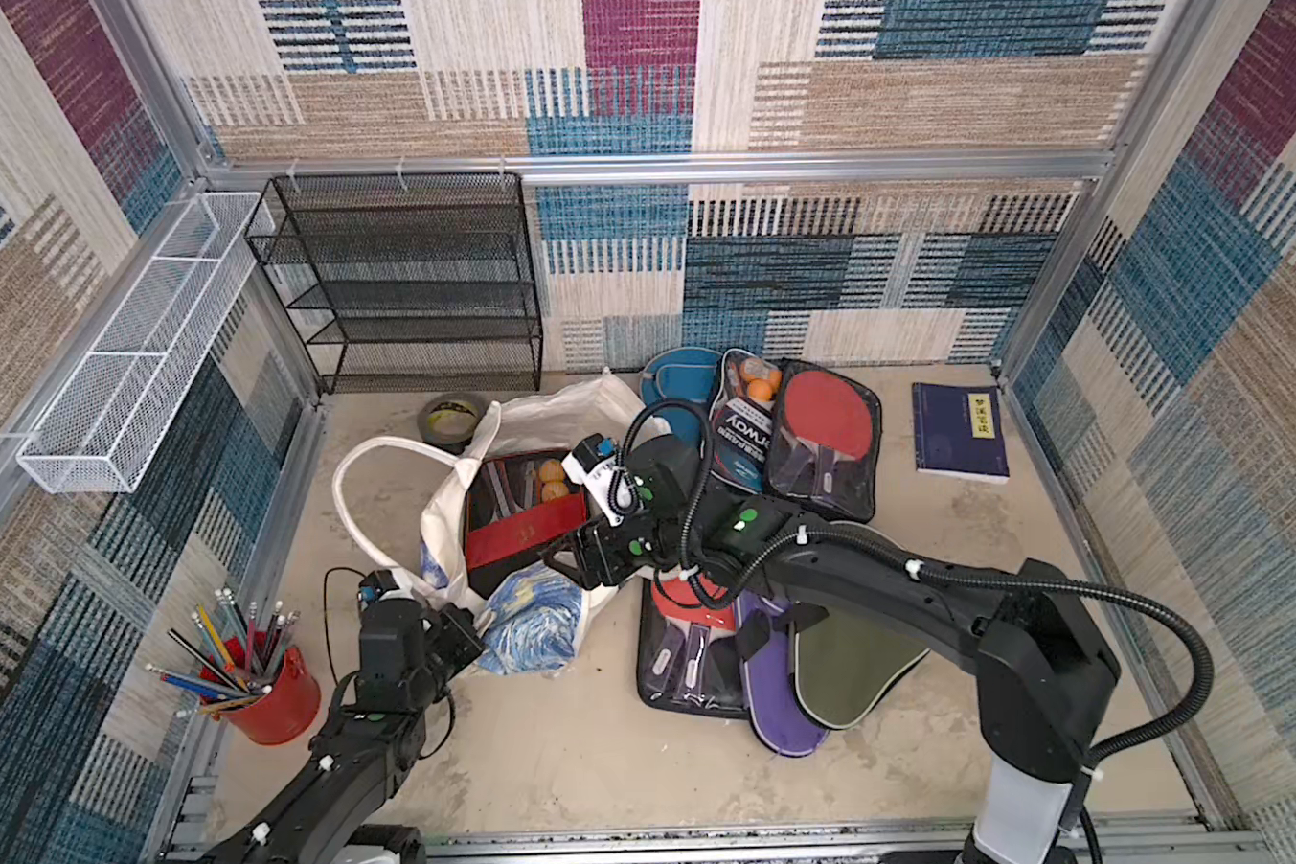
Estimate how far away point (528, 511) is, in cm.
101.5
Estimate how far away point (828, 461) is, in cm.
106.8
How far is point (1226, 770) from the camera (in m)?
0.83
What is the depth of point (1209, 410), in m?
0.83
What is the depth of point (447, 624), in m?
0.79
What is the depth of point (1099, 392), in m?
1.04
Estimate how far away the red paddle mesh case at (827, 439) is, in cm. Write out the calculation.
Edges: (772, 431), (882, 447)
Actual size: about 17.4 cm
Size in the image = sqrt((882 - 772)^2 + (447 - 431)^2) = 111 px
Focal length: about 730 px
Distance = focal length * actual size / size in the image = 730 * 17.4 / 111 = 114.4 cm
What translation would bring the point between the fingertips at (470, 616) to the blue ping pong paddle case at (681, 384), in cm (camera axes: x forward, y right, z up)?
24.8, 27.8, 31.0
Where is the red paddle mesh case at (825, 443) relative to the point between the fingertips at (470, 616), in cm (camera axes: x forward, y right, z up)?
16.7, 48.5, 21.5
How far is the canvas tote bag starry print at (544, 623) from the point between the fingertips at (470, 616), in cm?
11.6
